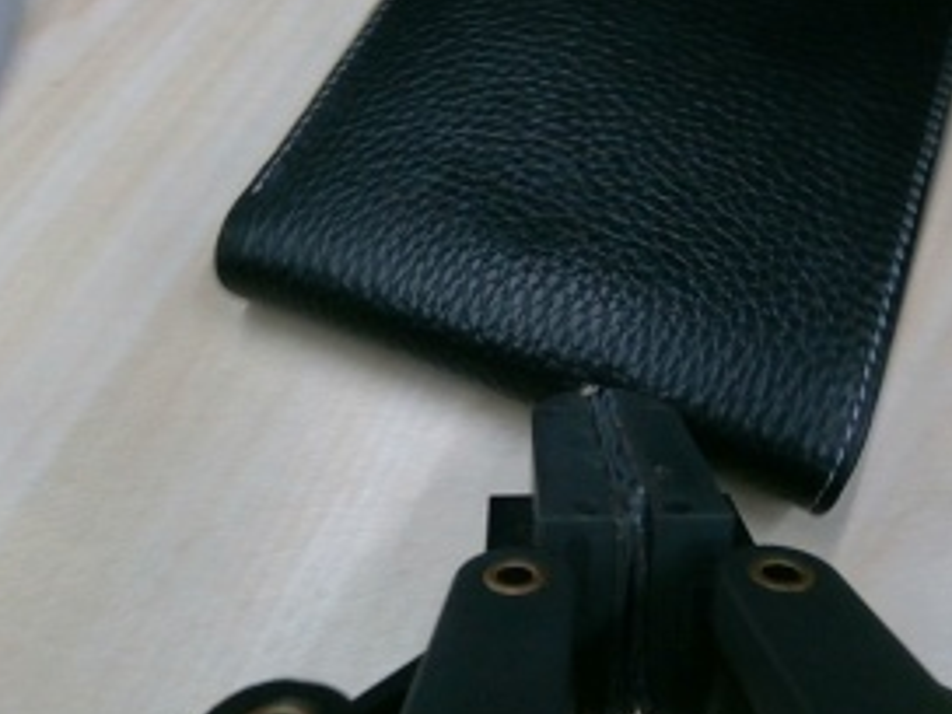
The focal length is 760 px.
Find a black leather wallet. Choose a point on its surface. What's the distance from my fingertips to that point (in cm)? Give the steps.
Where the fingertips would meet: at (604, 449), depth ≈ 11.4 cm
Black leather wallet: at (593, 180), depth ≈ 13.2 cm
Forward = object depth - fingertip depth = 13.2 - 11.4 = 1.8 cm
Right of the fingertips ≈ 0.0 cm
Down from the fingertips ≈ -4.6 cm
Distance = √(forward² + right² + down²) = √(1.8² + 0.0² + (-4.6)²) = 4.9 cm
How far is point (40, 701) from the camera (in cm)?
11.0
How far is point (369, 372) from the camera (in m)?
0.127
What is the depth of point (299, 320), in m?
0.131
